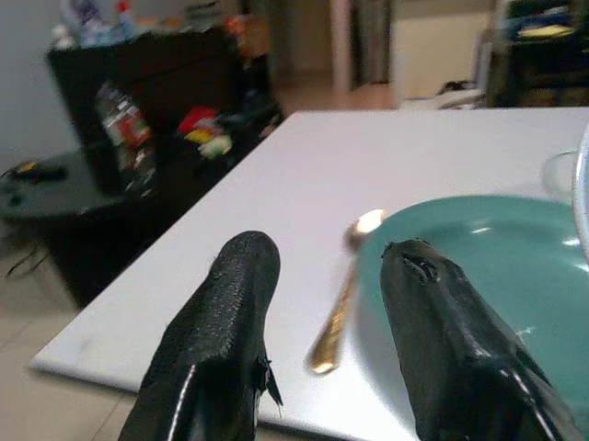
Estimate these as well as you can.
Prompt: How much further from the camera does the spot at pixel [460, 205] appear to be than the spot at pixel [412, 276], in mm? Return JSON.
Response: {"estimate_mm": 235}

Prompt: How far is the spot at pixel [239, 259] from where the picture was taken, in mm? Return JSON.
Response: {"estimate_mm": 82}

Prompt: What depth would a depth sensor at the camera report for the spot at pixel [247, 423], in mm? Return JSON.
Response: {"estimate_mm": 70}

Prompt: Compare the depth of the spot at pixel [127, 171] and the spot at pixel [294, 118]; which is closer to the camera? Return JSON.
Response: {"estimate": "spot at pixel [294, 118]"}

Prompt: Is the spot at pixel [494, 319] less than 31 mm away from where the picture was taken? Return JSON.
Response: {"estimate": false}

Prompt: How long would a straight line from the spot at pixel [294, 118] to the spot at pixel [239, 259] be, in mm? Return JSON.
Response: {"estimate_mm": 704}

